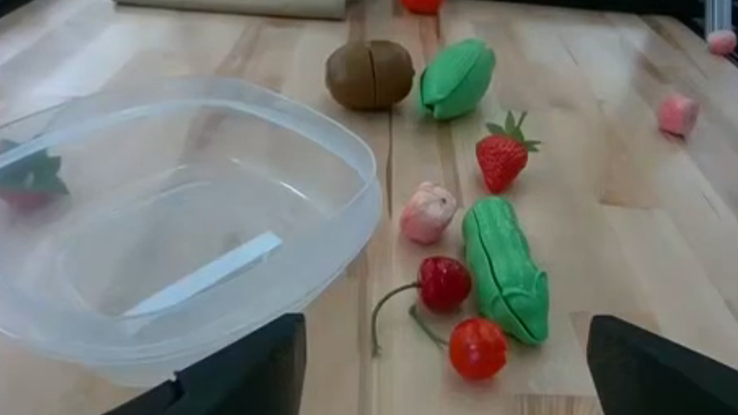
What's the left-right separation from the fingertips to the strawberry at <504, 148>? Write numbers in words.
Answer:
two inches right
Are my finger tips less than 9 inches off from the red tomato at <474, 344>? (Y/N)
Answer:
Y
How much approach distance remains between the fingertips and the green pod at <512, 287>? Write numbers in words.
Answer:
four inches
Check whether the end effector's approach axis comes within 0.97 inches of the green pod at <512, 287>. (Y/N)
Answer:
N
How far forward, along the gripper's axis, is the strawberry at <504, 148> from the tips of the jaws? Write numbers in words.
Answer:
eight inches
